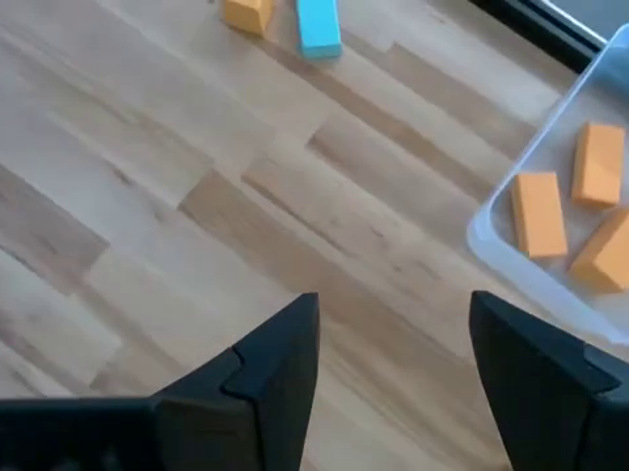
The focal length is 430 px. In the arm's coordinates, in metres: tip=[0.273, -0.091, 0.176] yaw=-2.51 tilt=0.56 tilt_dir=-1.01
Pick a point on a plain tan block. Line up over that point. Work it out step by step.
Plain tan block: pixel (600, 149)
Where the gripper would land: (361, 318)
Offset right in the image ≈ 0.179 m
Offset up in the image ≈ 0.124 m
Image right, in the arm's axes = (cos(yaw), sin(yaw)) = (cos(-2.51), sin(-2.51)) = (-0.807, -0.590)
Image up, in the arm's axes = (-sin(yaw), cos(yaw)) = (0.590, -0.807)
Move = offset right × image right + offset up × image up = 0.179 × (-0.807, -0.590) + 0.124 × (0.590, -0.807) = (-0.071, -0.206) m
New position = tip + move = (0.273, -0.091) + (-0.071, -0.206) = (0.202, -0.297) m
Length of the move = √((-0.071)² + (-0.206)²) = 0.218 m
Lined up before the move (within 0.02 m)? 0.218 ≥ 0.02, so no
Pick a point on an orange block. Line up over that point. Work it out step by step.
Orange block: pixel (620, 247)
Where the gripper would land: (361, 318)
Offset right in the image ≈ 0.176 m
Offset up in the image ≈ 0.048 m
Image right, in the arm's axes = (cos(yaw), sin(yaw)) = (cos(-2.51), sin(-2.51)) = (-0.807, -0.590)
Image up, in the arm's axes = (-sin(yaw), cos(yaw)) = (0.590, -0.807)
Move = offset right × image right + offset up × image up = 0.176 × (-0.807, -0.590) + 0.048 × (0.590, -0.807) = (-0.114, -0.143) m
New position = tip + move = (0.273, -0.091) + (-0.114, -0.143) = (0.159, -0.234) m
Length of the move = √((-0.114)² + (-0.143)²) = 0.183 m
Lined up before the move (within 0.02 m)? 0.183 ≥ 0.02, so no
